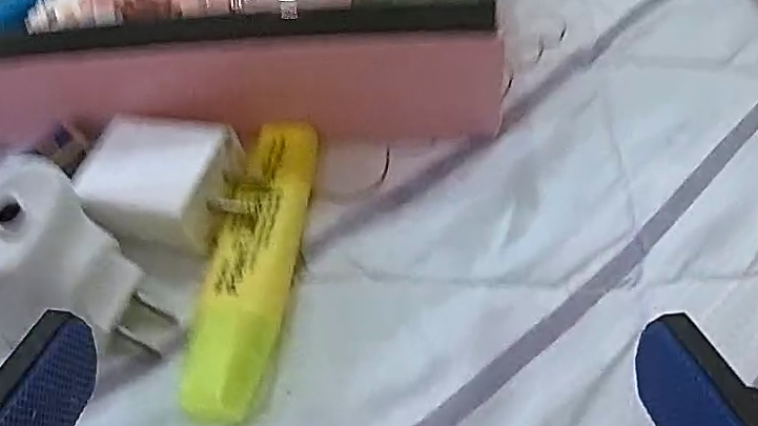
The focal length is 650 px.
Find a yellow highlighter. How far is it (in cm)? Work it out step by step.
Pixel: (248, 268)
Opposite edges: (206, 266), (294, 287)
Size in pixels = sqrt((294 - 206)^2 + (287 - 266)^2) = 90 px
Real size: about 2.7 cm
Depth = focal length * real size / size in pixels = 650 * 2.7 / 90 = 19.5 cm
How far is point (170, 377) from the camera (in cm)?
17.5
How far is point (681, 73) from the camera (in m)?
0.23
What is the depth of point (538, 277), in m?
0.18
